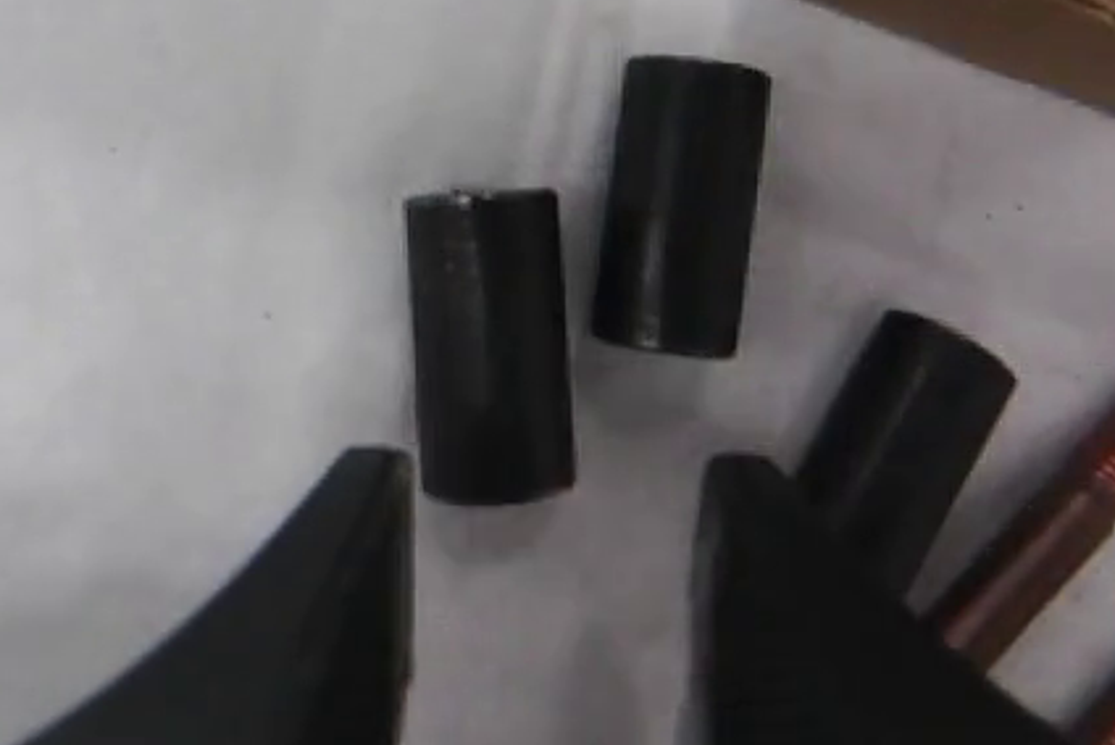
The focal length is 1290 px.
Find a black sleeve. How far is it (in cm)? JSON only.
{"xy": [493, 340], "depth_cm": 14.1}
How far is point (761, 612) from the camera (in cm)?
10.8
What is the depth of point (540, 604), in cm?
15.6
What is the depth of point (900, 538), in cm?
15.2
